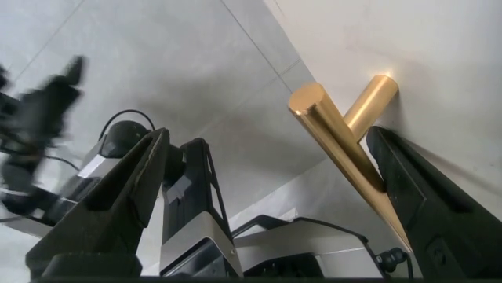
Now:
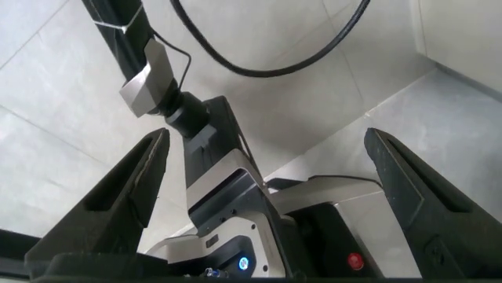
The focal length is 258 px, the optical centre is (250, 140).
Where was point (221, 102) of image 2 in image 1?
[199, 146]
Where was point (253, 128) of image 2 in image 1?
[246, 154]
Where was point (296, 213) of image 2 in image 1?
[280, 261]
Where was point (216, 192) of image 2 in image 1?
[184, 258]
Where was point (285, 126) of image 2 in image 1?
[279, 152]
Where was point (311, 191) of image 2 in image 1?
[295, 237]
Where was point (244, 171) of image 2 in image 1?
[210, 241]
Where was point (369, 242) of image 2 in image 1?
out of view
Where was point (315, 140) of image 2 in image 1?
[312, 164]
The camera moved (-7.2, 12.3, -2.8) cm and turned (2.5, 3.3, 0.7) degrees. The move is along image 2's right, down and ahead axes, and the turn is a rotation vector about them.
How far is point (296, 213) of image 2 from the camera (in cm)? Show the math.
In image 1: (280, 261)
Lens distortion: small
Corrected for the turn = (280, 261) rotated by (-2.5, -3.3, -0.7) degrees = (267, 274)
Disparity in y = 274 - 213 = 61 px
Pixels from centre = 274 - 140 = 134 px
Depth = (focal length * move down - pixels from centre * move ahead) / disparity = (258 * 12.3 - 134 * (-2.8)) / 61 = (3173.4 - (-375.2)) / 61 = 3548.6 / 61 = 58.2 cm
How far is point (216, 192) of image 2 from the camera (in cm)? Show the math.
In image 1: (184, 258)
Lens distortion: small
Corrected for the turn = (184, 258) rotated by (-2.5, -3.3, -0.7) degrees = (168, 275)
Disparity in y = 275 - 192 = 83 px
Pixels from centre = 275 - 140 = 135 px
Depth = (focal length * move down - pixels from centre * move ahead) / disparity = (258 * 12.3 - 135 * (-2.8)) / 83 = (3173.4 - (-378)) / 83 = 3551.4 / 83 = 42.8 cm
